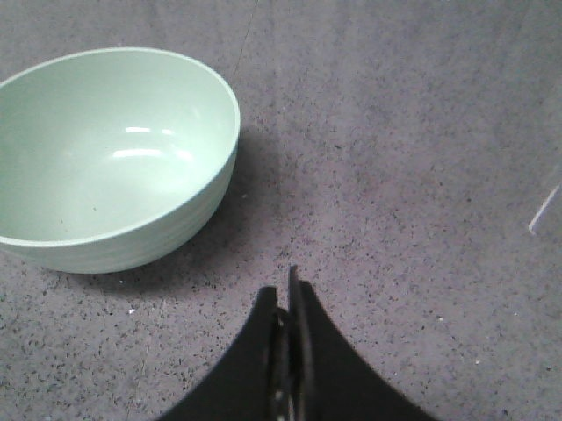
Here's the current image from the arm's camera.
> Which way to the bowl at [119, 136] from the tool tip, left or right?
Left.
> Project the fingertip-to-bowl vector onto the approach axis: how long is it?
Approx. 11.2 in.
